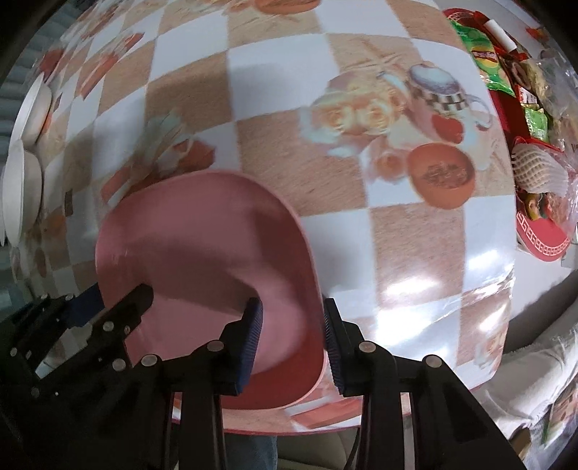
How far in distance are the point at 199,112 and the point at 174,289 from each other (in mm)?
130

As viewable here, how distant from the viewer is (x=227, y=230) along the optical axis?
0.407 ft

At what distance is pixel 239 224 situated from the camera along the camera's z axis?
0.123 metres

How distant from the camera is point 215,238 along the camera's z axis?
126 mm

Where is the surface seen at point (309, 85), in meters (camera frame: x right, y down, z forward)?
(0.014, -0.112, 0.126)

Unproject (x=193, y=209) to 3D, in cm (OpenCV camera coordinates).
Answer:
(-5.6, -2.1, 12.0)

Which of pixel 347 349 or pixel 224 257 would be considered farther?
pixel 224 257

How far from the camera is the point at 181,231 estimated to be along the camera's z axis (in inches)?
4.94

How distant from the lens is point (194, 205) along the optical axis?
119mm

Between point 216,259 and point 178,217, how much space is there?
0.116 ft

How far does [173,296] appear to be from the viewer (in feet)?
0.449

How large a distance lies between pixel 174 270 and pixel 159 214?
0.038 m

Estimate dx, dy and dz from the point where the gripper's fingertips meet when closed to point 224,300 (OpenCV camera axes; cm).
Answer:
(-4.2, -0.2, 0.6)

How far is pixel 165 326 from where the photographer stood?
0.456 feet

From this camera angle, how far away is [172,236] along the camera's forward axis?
0.415 ft

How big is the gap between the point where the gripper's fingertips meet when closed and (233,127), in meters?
0.125

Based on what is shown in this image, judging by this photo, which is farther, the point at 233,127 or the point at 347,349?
the point at 233,127

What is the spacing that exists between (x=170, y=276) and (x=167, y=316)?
0.032m

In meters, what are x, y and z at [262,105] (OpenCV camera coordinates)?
(-0.019, -0.097, 0.131)

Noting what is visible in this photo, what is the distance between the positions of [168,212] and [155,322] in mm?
84

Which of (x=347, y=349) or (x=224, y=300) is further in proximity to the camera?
(x=224, y=300)

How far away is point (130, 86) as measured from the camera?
5.12 inches
